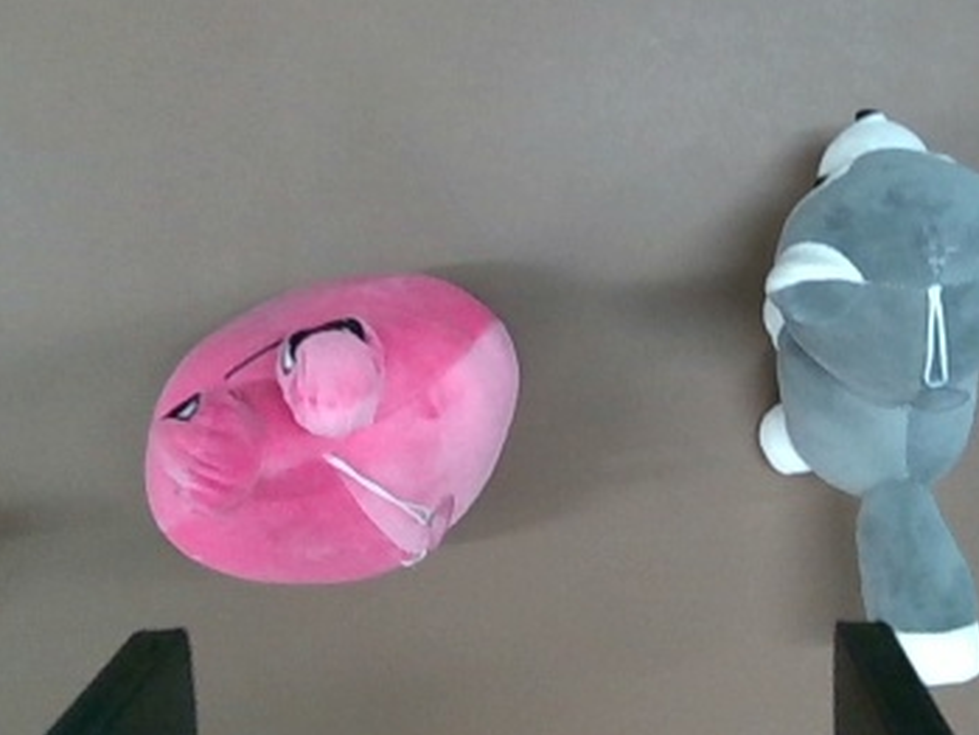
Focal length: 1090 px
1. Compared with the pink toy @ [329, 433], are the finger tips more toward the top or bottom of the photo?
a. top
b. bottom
b.
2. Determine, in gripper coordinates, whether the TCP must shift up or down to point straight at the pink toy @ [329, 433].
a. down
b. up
a.
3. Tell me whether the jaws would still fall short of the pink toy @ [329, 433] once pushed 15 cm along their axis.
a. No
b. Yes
b.
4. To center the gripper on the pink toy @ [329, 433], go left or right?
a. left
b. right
a.
